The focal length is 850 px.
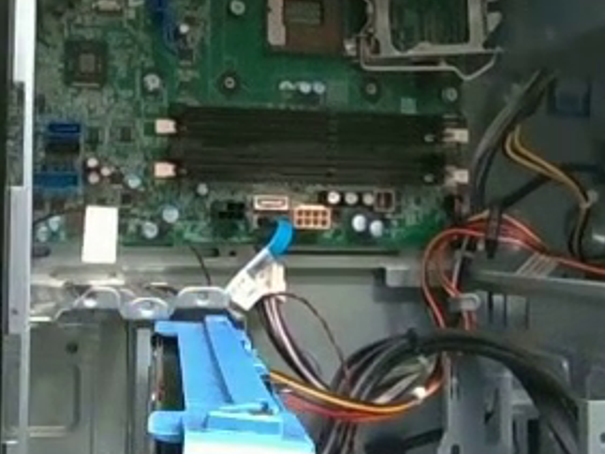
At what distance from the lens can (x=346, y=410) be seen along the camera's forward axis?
14.90 inches

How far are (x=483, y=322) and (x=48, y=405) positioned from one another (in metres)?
0.22

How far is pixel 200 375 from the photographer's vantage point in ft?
0.53

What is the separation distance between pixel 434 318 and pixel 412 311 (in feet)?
0.08

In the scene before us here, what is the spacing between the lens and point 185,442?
0.413ft

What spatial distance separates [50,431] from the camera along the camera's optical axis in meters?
0.41

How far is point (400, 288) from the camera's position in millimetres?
461

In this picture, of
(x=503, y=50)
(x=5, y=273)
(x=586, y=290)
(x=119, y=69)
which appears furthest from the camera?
(x=503, y=50)

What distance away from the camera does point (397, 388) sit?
1.339ft

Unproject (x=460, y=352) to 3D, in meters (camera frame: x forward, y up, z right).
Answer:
(0.410, -0.057, 0.071)

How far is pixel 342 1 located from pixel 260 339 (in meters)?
0.18

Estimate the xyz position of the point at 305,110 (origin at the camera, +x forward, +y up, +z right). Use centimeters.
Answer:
(42.6, 5.8, 0.1)

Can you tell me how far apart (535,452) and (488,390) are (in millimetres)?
67

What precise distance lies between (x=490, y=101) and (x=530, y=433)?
17.4 cm

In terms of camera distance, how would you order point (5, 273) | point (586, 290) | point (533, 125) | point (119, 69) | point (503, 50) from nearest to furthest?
1. point (5, 273)
2. point (586, 290)
3. point (119, 69)
4. point (503, 50)
5. point (533, 125)

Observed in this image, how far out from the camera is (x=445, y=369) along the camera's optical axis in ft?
1.35

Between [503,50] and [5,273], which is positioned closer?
[5,273]

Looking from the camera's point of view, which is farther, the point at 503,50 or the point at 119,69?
the point at 503,50

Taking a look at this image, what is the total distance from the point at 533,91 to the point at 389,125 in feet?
0.26

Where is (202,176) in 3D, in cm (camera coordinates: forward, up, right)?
(41.1, 2.5, -4.9)

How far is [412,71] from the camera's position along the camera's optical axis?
44.9 centimetres

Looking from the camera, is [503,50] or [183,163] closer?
[183,163]

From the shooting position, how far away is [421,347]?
0.41m
